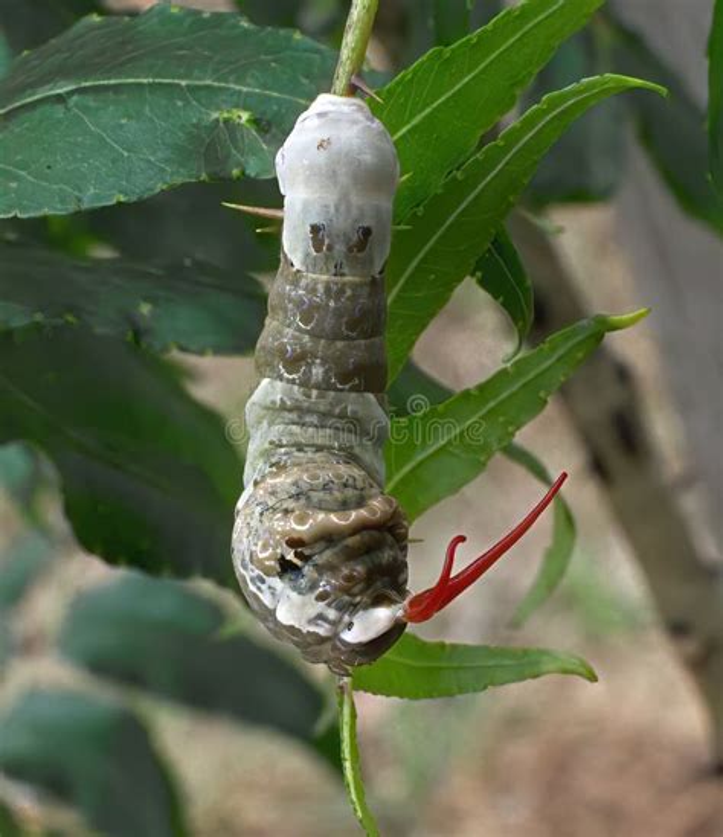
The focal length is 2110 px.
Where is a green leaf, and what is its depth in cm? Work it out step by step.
Position in the image: (476, 212)
Endpoints: (388, 352), (610, 75)
Size in the image = sqrt((610 - 388)^2 + (352 - 75)^2) = 355 px
Real size: about 3.0 cm
Distance = focal length * real size / size in the image = 2110 * 3.0 / 355 = 17.8 cm
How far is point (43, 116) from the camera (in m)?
0.185
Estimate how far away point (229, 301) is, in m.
0.212
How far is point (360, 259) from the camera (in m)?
0.172
